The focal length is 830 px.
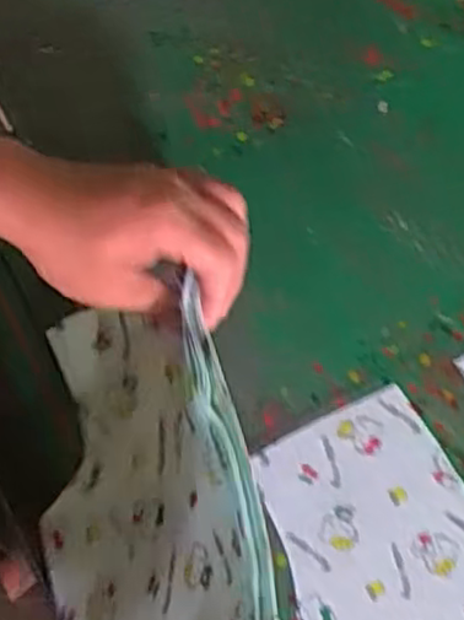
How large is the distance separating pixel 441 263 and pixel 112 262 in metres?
0.252

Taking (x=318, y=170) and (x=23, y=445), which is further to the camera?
(x=318, y=170)

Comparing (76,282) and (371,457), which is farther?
(371,457)

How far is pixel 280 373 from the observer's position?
0.585m

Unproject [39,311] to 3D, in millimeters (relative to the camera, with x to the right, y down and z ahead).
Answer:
(-141, 1, 601)

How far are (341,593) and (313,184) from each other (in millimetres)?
284

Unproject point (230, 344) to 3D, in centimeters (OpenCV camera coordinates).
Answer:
(-0.2, 2.4, 59.0)

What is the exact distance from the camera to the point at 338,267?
60.4 cm

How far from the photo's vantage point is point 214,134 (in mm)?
630

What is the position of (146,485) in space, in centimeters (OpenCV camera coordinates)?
(-5.4, 11.0, 52.5)

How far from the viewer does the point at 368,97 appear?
2.108 feet

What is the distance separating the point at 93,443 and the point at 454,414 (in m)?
0.244

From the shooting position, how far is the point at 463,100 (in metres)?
0.643

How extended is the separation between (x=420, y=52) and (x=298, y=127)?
0.113 m

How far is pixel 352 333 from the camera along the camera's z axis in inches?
23.29

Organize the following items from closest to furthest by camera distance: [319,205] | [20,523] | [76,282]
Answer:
1. [76,282]
2. [20,523]
3. [319,205]

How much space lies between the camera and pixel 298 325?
594 mm

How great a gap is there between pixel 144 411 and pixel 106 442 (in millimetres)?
33

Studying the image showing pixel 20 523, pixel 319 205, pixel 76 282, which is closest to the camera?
pixel 76 282

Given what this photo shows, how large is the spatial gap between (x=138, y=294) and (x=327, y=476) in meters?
0.182

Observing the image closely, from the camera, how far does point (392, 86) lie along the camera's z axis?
2.120 ft

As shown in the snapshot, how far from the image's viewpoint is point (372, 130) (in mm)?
635
